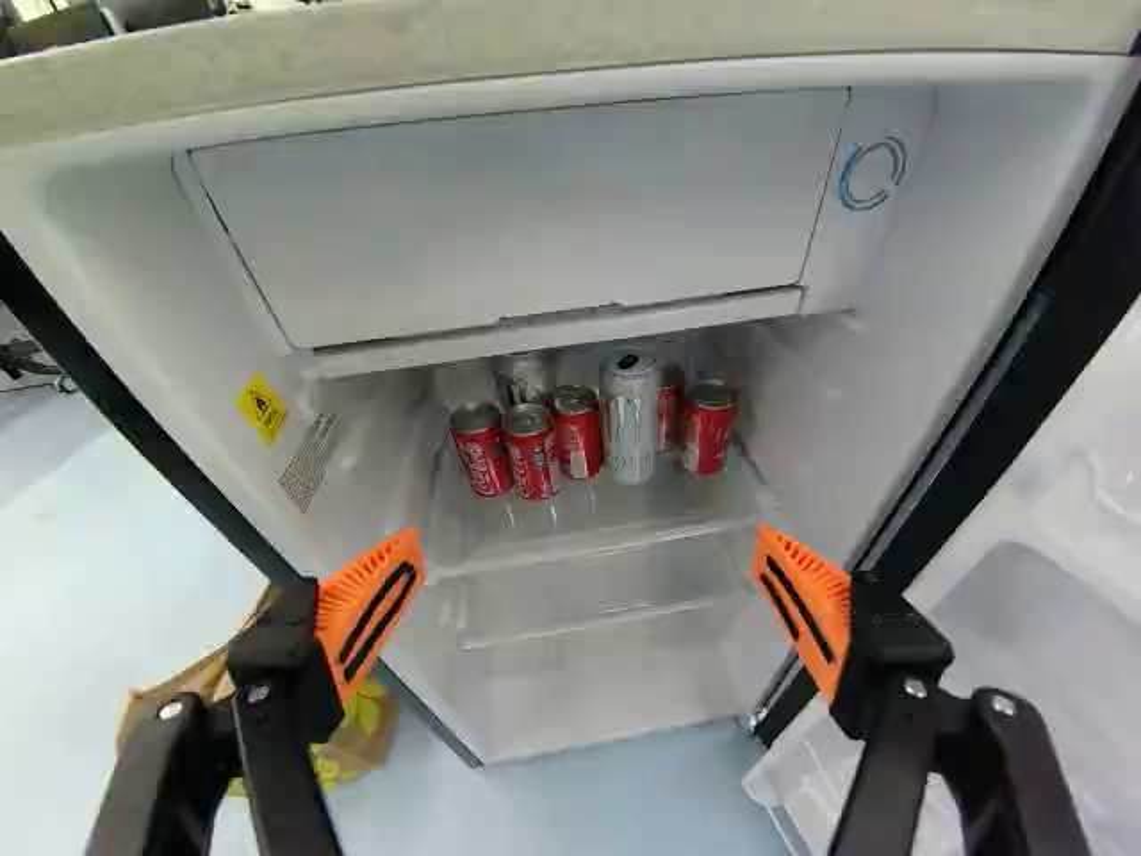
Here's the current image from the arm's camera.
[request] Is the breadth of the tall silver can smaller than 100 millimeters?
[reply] yep
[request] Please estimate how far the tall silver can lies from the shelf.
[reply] 129 millimeters
